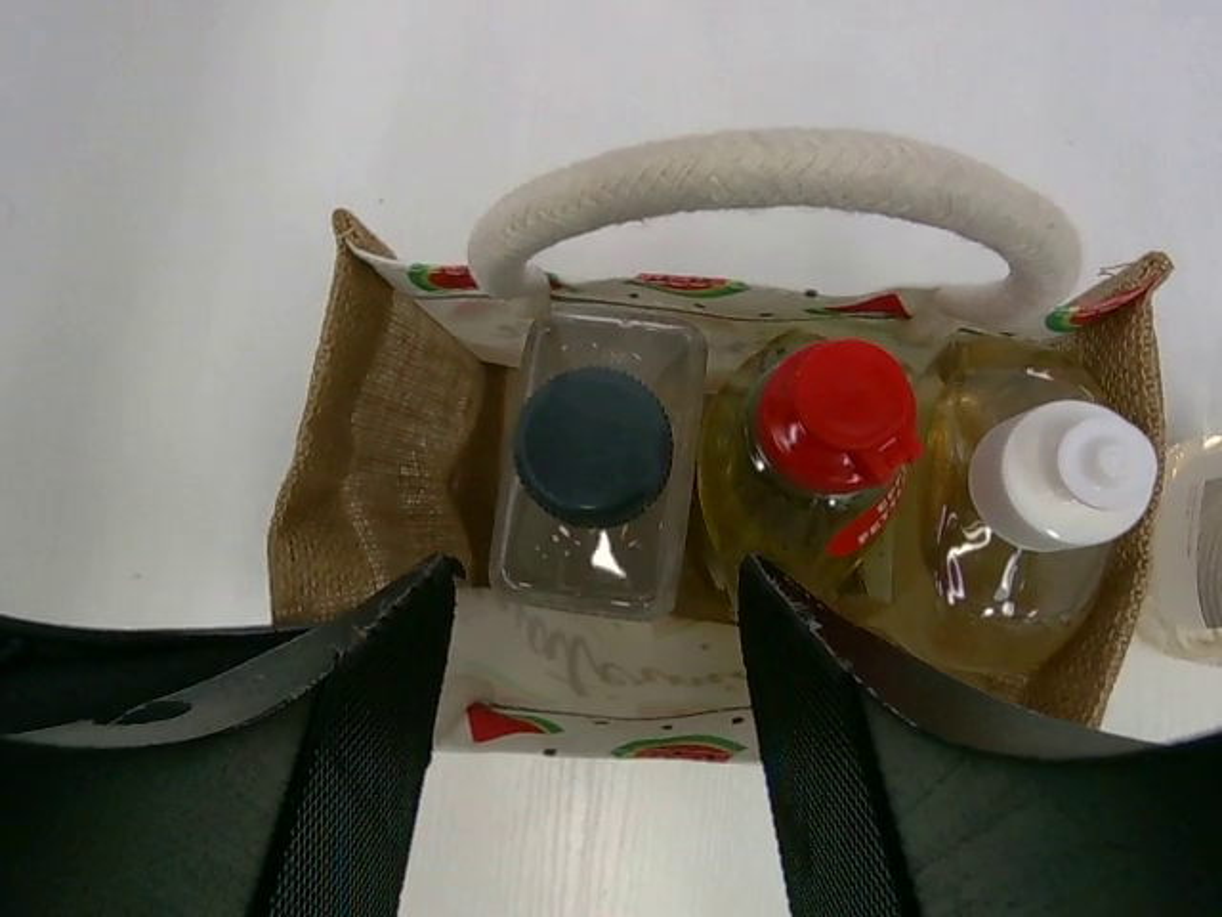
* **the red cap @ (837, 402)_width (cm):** 3.0
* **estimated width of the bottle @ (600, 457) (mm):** 44
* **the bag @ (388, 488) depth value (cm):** 25.2
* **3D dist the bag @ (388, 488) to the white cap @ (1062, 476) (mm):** 195
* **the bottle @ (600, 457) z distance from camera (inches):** 6.4
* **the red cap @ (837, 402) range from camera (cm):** 13.5
